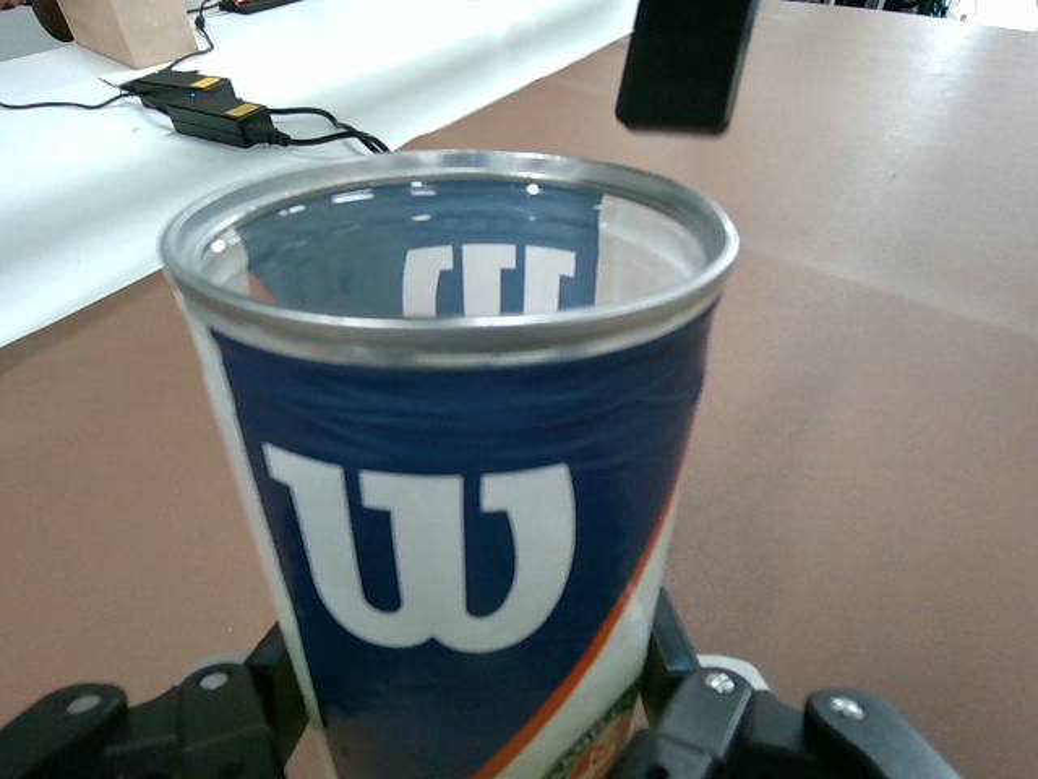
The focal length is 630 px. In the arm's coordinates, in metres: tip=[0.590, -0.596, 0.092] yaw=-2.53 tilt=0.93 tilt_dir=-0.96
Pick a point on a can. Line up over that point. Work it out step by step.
Can: pixel (456, 487)
Spot straight below the gripper: (500, 753)
Error right in the picture ≈ 0.003 m
Error up in the picture ≈ -0.025 m (as if seen from straight overhead; perspective puts the point's pixel above the landing spot)
Picture right, in the arm's axes = (cos(yaw), sin(yaw)) = (cos(-2.53), sin(-2.53)) = (-0.819, -0.574)
Picture up, in the arm's axes = (-sin(yaw), cos(yaw)) = (0.574, -0.819)
Move = error right × picture right + error up × picture up = 0.003 × (-0.819, -0.574) + (-0.025) × (0.574, -0.819) = (-0.017, 0.019) m
Goal = tip + move = (0.590, -0.596) + (-0.017, 0.019) = (0.573, -0.577) m
Length of the move = √((-0.017)² + 0.019²) = 0.025 m
Lined up before the move (within 0.02 m)? 0.025 ≥ 0.02, so no
